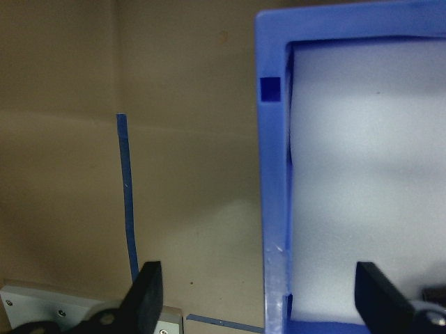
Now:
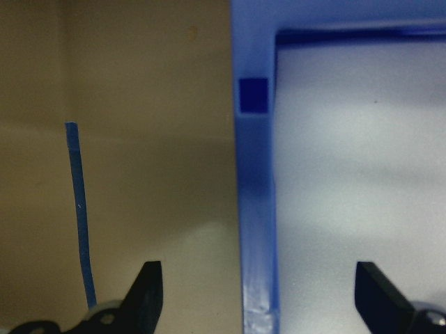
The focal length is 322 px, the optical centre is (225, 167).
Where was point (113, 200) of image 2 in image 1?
[155, 181]
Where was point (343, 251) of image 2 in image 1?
[352, 224]
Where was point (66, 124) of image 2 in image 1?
[117, 116]
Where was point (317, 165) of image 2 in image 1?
[329, 149]
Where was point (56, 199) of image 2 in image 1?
[108, 180]
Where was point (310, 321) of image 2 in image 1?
[324, 288]
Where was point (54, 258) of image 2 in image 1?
[103, 231]
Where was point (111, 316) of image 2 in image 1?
on the gripper
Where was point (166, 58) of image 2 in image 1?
[201, 60]
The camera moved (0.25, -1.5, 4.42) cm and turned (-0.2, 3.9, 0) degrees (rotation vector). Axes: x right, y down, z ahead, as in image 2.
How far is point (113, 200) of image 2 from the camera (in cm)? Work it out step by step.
Same point in image 1: (155, 181)
Lens distortion: small
Corrected for the turn = (155, 181) rotated by (0.2, -3.9, 0) degrees = (132, 180)
Parallax in y = 180 − 200 = -20 px
Pixels from centre = 180 − 167 = 13 px
Depth = (focal length × move down − pixels from centre × move ahead) ÷ parallax = (322 × (-1.5) − 13 × 4.42) ÷ (-20) = (-483 − 57.46) ÷ (-20) = -540.46 ÷ (-20) = 27.0 cm
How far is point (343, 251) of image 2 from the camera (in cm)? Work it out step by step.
Same point in image 1: (352, 224)
Lens distortion: small
Corrected for the turn = (352, 224) rotated by (0.2, -3.9, 0) degrees = (327, 221)
Parallax in y = 221 − 251 = -30 px
Pixels from centre = 221 − 167 = 54 px
Depth = (focal length × move down − pixels from centre × move ahead) ÷ parallax = (322 × (-1.5) − 54 × 4.42) ÷ (-30) = (-483 − 238.68) ÷ (-30) = -721.68 ÷ (-30) = 24.1 cm
